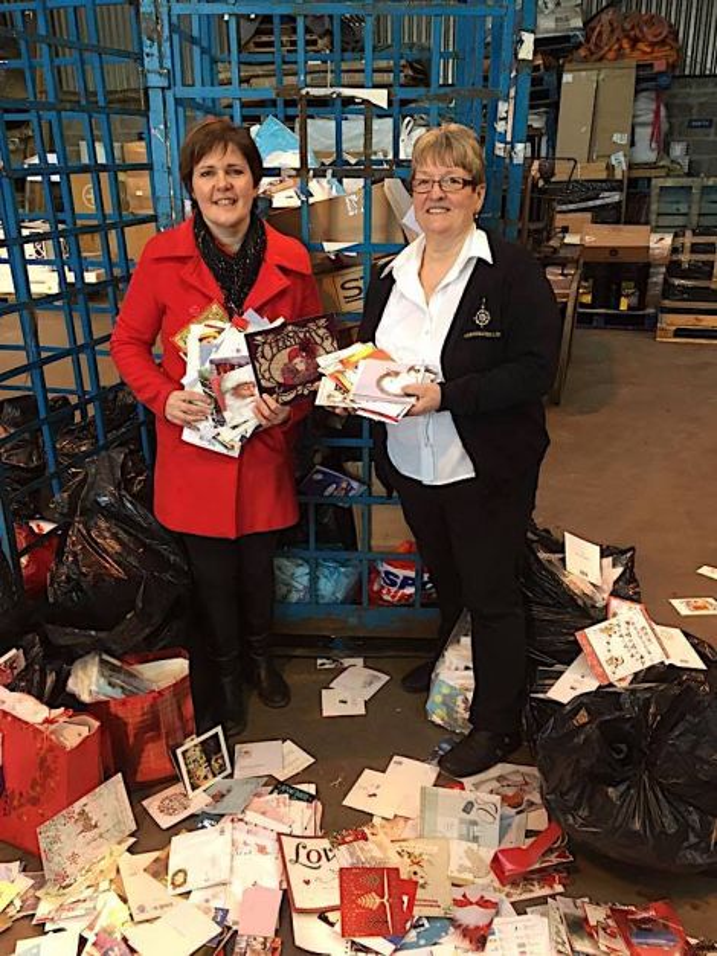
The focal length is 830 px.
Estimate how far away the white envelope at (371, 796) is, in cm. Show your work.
Endpoints: (342, 805), (389, 805)
Real size ≈ 11.1 cm
Size in pixels = 389 - 342 = 47 px
Depth = focal length * real size / size in pixels = 830 * 11.1 / 47 = 196.0 cm
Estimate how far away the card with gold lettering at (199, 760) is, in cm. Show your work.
Endpoints: (179, 773), (228, 750)
Real size ≈ 13.3 cm
Size in pixels = sqrt((228 - 179)^2 + (773 - 750)^2) = 54 px
Depth = focal length * real size / size in pixels = 830 * 13.3 / 54 = 204.4 cm
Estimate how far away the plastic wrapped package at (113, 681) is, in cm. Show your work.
Endpoints: (67, 692), (146, 679)
Real size ≈ 18.8 cm
Size in pixels = sqrt((146 - 67)^2 + (692 - 679)^2) = 80 px
Depth = focal length * real size / size in pixels = 830 * 18.8 / 80 = 195.1 cm
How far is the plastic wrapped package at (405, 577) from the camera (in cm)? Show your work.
Endpoints: (407, 540), (407, 607)
Real size ≈ 20.0 cm
Size in pixels = 607 - 540 = 67 px
Depth = focal length * real size / size in pixels = 830 * 20.0 / 67 = 247.8 cm
